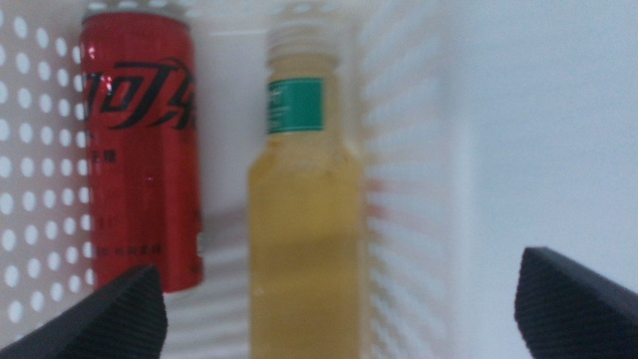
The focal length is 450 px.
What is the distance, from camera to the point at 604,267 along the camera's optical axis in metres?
0.313

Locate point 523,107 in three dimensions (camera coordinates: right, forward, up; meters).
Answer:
(0.133, 0.301, 0.050)

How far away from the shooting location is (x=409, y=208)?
0.819ft

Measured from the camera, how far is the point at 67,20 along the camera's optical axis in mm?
236

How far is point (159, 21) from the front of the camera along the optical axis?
225mm

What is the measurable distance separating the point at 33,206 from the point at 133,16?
102 millimetres

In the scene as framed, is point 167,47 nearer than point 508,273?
Yes

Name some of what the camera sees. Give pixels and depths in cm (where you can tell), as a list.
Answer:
- red soda can (140,150): 22.0 cm
- yellow juice bottle (304,219)

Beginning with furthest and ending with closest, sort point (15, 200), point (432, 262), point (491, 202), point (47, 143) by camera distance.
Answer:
point (491, 202), point (432, 262), point (47, 143), point (15, 200)

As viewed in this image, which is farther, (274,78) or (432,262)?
(432,262)

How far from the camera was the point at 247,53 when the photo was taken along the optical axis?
269mm

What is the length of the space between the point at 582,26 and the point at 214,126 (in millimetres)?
247

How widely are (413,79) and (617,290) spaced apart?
195 mm

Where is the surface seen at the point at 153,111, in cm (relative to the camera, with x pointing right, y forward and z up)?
(-8.3, 22.1, 3.5)

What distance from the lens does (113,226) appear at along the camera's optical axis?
0.718ft

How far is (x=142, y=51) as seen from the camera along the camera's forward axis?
219mm

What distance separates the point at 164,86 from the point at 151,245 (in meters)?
0.079

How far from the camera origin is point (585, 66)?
0.983 ft
